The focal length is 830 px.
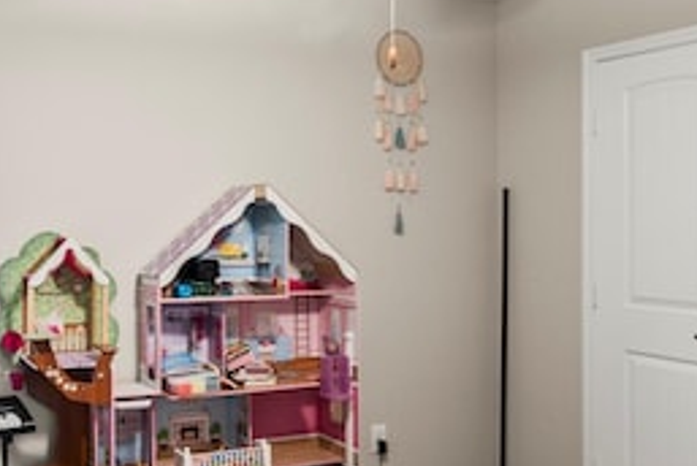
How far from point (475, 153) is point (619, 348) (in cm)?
115

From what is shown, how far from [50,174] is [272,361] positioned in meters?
1.25

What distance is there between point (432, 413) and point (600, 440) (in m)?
0.74

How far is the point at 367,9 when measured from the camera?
162 inches

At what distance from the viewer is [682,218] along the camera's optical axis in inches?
149

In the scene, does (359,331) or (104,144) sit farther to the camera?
(359,331)

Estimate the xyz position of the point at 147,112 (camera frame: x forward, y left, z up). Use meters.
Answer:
(3.45, 0.86, 0.51)

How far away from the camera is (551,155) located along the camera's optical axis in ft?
14.1

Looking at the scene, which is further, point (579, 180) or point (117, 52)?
point (579, 180)

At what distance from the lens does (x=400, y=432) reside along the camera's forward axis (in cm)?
420

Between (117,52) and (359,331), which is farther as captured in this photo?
(359,331)

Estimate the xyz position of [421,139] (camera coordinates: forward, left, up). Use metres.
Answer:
(2.68, -0.20, 0.29)

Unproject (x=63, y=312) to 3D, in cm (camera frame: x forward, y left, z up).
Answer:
(314, 112, -32)

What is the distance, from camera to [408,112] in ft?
13.6

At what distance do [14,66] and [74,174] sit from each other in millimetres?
491

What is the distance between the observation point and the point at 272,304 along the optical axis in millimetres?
3718

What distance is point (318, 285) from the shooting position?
373 cm

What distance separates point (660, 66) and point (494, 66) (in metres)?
0.90

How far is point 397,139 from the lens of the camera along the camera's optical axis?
4.10 m

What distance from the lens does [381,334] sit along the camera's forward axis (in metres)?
4.16

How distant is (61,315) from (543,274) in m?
2.38
